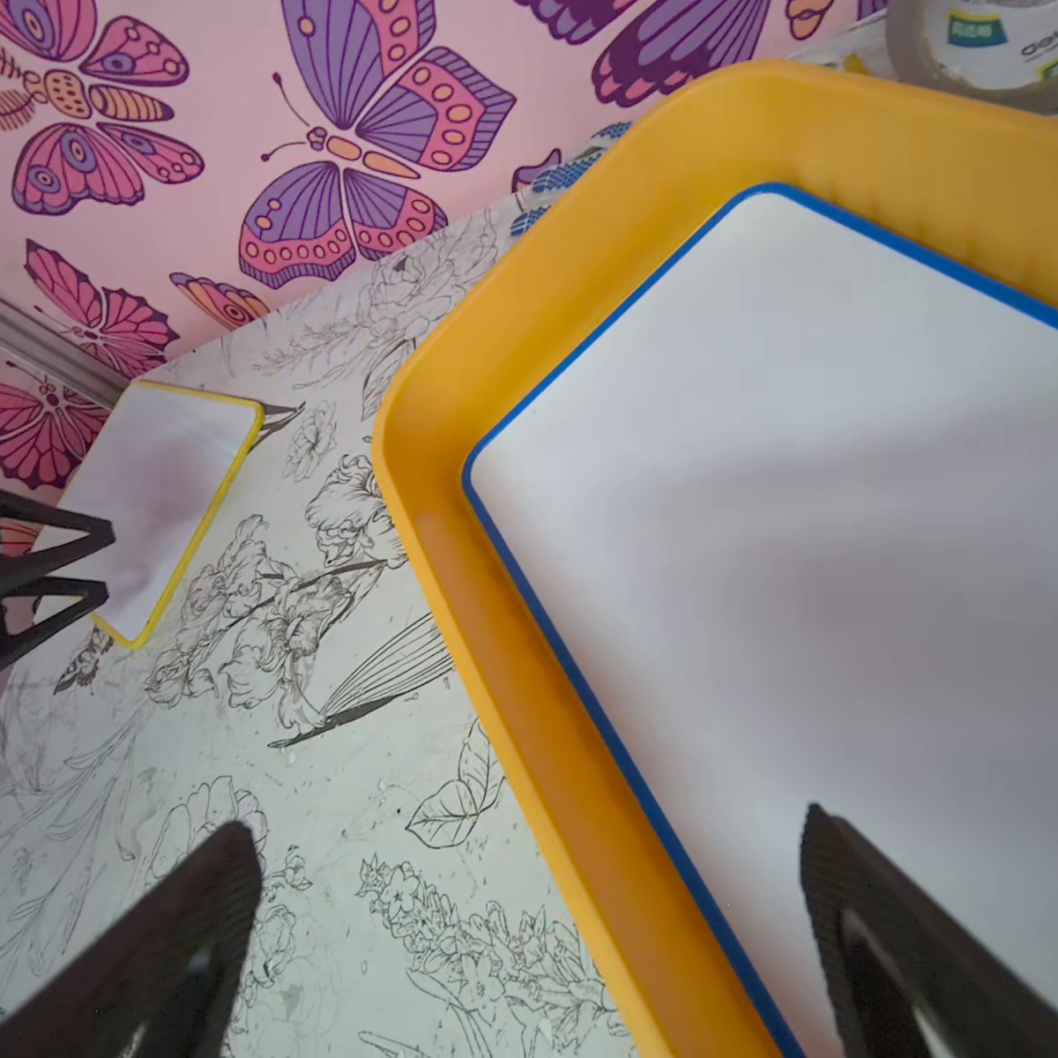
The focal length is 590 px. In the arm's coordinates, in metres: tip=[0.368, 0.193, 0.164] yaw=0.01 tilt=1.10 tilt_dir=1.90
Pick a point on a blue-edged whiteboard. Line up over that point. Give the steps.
Blue-edged whiteboard: at (978, 595)
Going straight down, the gripper lands at: (742, 883)
Error right in the image ≈ 0.087 m
Error up in the image ≈ 0.074 m
Image right, in the arm's axes = (cos(yaw), sin(yaw)) = (cos(0.01), sin(0.01)) = (1.000, 0.010)
Image up, in the arm's axes = (-sin(yaw), cos(yaw)) = (-0.010, 1.000)
Move = error right · image right + error up · image up = 0.087 · (1.000, 0.010) + 0.074 · (-0.010, 1.000) = (0.086, 0.075) m
Target = tip + move = (0.368, 0.193) + (0.086, 0.075) = (0.454, 0.268) m
Distance to move = √(0.086² + 0.075²) = 0.114 m
Lined up already (within 0.02 m)? 0.114 ≥ 0.02, so no
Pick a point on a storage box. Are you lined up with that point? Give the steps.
Storage box: at (475, 595)
Going straight down, the gripper lands at: (742, 883)
Error right in the image ≈ -0.085 m
Error up in the image ≈ 0.099 m
Image right, in the arm's axes = (cos(yaw), sin(yaw)) = (cos(0.01), sin(0.01)) = (1.000, 0.010)
Image up, in the arm's axes = (-sin(yaw), cos(yaw)) = (-0.010, 1.000)
Move = error right · image right + error up · image up = -0.085 · (1.000, 0.010) + 0.099 · (-0.010, 1.000) = (-0.086, 0.098) m
Target = tip + move = (0.368, 0.193) + (-0.086, 0.098) = (0.282, 0.291) m
Distance to move = √((-0.086)² + 0.098²) = 0.130 m
Lined up (within 0.02 m)? 0.130 ≥ 0.02, so no
